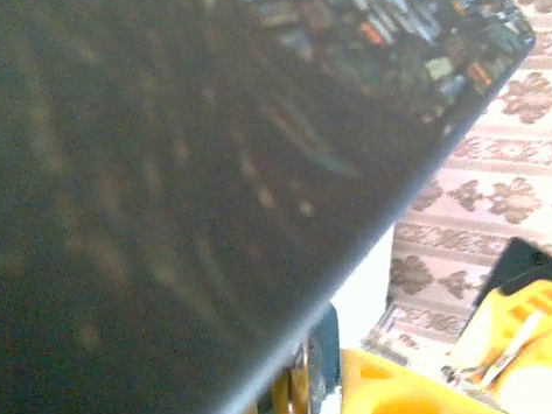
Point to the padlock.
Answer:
(304,388)

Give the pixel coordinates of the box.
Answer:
[146,138]

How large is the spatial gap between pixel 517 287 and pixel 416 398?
133 millimetres

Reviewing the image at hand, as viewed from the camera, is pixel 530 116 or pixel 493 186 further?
pixel 493 186

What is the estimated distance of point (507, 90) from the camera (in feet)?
1.978

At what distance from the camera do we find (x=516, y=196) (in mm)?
622

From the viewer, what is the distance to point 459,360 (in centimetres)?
16.7

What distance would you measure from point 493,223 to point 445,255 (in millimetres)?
86

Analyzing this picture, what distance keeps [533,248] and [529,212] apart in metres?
0.463

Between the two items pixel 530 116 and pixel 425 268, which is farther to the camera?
pixel 425 268

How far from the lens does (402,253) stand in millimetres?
719

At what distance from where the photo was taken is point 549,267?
0.206 metres

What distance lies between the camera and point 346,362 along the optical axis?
0.273 feet

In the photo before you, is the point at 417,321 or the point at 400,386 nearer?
the point at 400,386

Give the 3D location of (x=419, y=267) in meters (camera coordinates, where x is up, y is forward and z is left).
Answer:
(-0.096, 0.709, -0.227)

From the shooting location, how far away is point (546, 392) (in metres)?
0.143

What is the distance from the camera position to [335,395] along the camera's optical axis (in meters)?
0.076

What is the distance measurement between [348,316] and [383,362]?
1.487 ft

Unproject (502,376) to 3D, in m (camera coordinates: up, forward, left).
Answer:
(-0.055, 0.144, -0.074)
